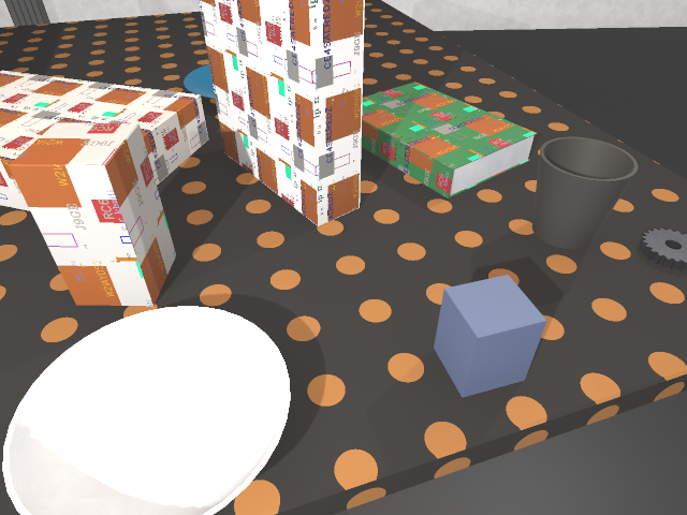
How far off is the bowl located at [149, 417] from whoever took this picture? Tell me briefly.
Looks like 31.7 cm.

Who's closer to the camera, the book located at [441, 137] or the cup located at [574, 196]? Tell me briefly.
The cup is closer.

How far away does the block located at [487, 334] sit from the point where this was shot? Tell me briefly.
Roughly 29.6 cm from the viewpoint.

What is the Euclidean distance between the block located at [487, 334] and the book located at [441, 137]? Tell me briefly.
My estimate is 31.7 cm.

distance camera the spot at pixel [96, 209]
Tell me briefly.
That's 34.0 cm.

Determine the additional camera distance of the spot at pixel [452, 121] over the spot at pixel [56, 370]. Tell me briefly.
Around 27.3 cm, I think.

